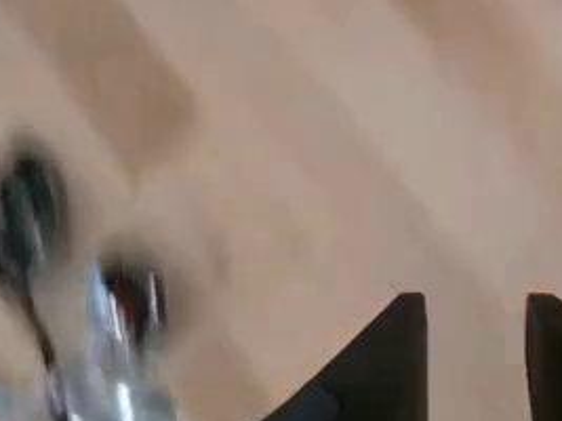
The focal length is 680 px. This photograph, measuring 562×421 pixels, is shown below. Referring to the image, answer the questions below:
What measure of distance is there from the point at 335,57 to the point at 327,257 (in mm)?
80

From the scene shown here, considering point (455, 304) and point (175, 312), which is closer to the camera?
point (455, 304)

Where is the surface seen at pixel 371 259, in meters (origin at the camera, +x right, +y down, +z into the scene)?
(0.036, 0.019, 0.268)

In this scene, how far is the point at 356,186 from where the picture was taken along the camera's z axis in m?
0.27

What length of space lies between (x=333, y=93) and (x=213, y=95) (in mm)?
54

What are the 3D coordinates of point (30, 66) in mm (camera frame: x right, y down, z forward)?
(-112, -66, 338)

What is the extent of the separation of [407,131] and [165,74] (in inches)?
4.37

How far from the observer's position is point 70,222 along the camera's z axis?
327mm

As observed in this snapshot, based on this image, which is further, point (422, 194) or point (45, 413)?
point (45, 413)

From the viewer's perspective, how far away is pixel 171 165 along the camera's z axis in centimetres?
30.6

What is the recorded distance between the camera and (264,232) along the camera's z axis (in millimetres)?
287

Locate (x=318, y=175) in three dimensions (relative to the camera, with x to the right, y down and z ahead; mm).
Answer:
(16, -14, 278)

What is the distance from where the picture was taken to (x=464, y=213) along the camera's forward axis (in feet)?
0.83

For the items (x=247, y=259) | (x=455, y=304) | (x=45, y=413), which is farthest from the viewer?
(x=45, y=413)

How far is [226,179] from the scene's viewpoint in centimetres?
29.5

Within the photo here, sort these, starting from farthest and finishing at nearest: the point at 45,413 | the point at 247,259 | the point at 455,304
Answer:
1. the point at 45,413
2. the point at 247,259
3. the point at 455,304

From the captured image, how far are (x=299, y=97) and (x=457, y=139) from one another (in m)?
0.07

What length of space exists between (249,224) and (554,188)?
124 mm

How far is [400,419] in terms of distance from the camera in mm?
72

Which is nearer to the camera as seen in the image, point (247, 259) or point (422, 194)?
point (422, 194)

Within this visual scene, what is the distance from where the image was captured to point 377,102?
267mm

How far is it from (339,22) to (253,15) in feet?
0.13

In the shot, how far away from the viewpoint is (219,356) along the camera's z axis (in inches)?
11.65
